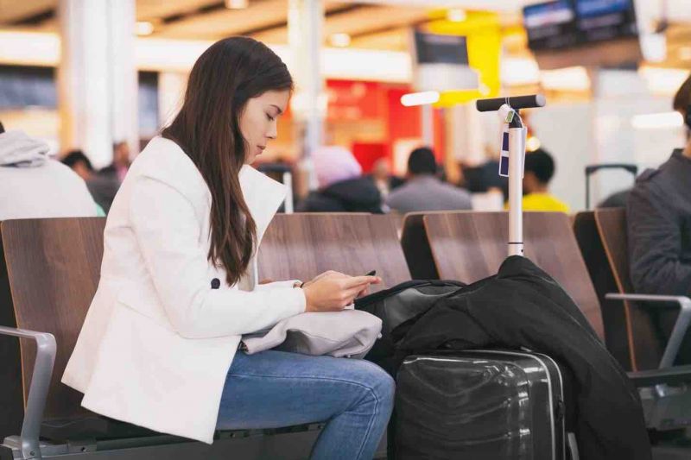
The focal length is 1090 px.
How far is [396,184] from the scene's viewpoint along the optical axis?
42.4 feet

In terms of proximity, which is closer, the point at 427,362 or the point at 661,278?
the point at 427,362

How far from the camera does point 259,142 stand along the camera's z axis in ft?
7.90

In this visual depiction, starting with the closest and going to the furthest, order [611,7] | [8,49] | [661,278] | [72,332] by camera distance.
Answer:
[72,332], [661,278], [611,7], [8,49]

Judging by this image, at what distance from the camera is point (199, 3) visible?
16984 millimetres

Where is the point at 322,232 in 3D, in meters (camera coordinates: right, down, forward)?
(-0.07, 0.01, 3.42)

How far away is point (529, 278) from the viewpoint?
259 centimetres

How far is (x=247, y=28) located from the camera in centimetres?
1889

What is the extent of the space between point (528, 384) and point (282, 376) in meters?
0.53

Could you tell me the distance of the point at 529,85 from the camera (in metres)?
23.3

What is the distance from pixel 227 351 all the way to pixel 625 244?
220 centimetres

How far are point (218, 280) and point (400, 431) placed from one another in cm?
57

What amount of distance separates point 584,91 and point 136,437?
23.2m

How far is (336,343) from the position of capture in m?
2.37

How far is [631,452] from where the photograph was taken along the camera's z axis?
246 centimetres

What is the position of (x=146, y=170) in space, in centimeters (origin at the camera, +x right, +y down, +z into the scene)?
(-41, -12, 224)

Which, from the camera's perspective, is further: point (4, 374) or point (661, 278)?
point (661, 278)

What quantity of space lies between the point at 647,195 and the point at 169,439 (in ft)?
6.44

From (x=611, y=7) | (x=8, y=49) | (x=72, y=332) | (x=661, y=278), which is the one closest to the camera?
(x=72, y=332)

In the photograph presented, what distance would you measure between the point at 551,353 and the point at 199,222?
84 cm

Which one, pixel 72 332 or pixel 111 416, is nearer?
pixel 111 416

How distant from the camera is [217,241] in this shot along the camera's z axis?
7.61ft

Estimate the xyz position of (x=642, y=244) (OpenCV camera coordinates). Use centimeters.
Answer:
(104, 5, 379)
